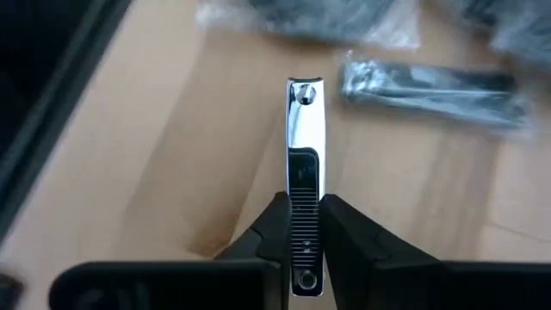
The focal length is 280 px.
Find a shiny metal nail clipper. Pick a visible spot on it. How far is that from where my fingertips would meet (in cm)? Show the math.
Where the fingertips would meet: pixel (303, 203), depth ≈ 10.9 cm
Shiny metal nail clipper: pixel (305, 89), depth ≈ 10.5 cm
Forward = object depth - fingertip depth = 10.5 - 10.9 = -0.4 cm
Right of the fingertips ≈ 0.0 cm
Down from the fingertips ≈ -4.4 cm
Straight-line distance = √(forward² + right² + down²) = √((-0.4)² + 0.0² + (-4.4)²) = 4.4 cm
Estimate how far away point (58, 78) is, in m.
0.137
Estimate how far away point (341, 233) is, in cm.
7.6
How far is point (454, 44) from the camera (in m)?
0.127
